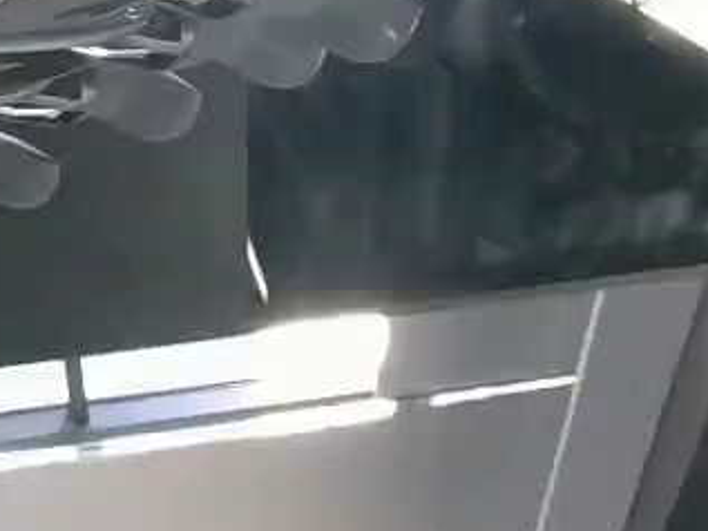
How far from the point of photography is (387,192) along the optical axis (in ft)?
1.170

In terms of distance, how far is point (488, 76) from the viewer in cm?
35.0

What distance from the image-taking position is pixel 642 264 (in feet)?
1.374

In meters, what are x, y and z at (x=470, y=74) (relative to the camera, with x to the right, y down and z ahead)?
(0.036, -0.062, 0.347)

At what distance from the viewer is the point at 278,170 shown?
33.5cm

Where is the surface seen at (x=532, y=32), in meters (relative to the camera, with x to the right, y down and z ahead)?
(0.055, -0.075, 0.347)

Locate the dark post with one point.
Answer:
[563,139]

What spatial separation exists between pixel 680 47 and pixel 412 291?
0.120m

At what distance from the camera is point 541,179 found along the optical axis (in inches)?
14.95

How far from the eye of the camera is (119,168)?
312mm

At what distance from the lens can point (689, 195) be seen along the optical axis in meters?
0.409

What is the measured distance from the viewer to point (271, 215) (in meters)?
0.343
